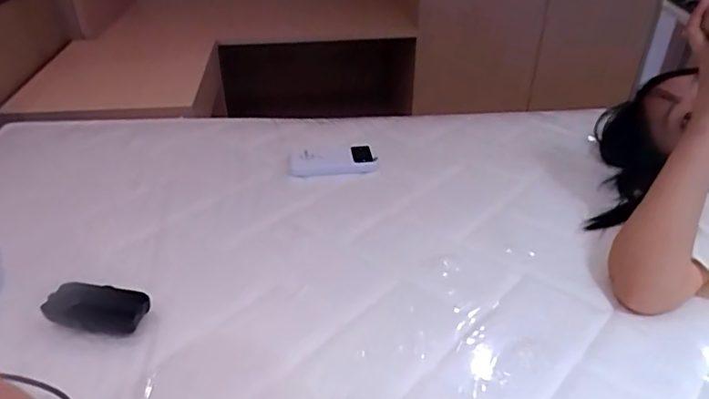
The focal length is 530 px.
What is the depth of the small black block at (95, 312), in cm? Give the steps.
Opposite edges: (44, 302), (145, 314)
Physical size: about 11.6 cm
Size in pixels = sqrt((145 - 44)^2 + (314 - 302)^2) = 102 px
Depth = focal length * physical size / size in pixels = 530 * 11.6 / 102 = 60.3 cm
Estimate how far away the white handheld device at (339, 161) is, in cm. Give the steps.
Opposite edges: (289, 164), (377, 158)
Physical size: about 15.2 cm
Size in pixels = sqrt((377 - 289)^2 + (164 - 158)^2) = 88 px
Depth = focal length * physical size / size in pixels = 530 * 15.2 / 88 = 91.5 cm
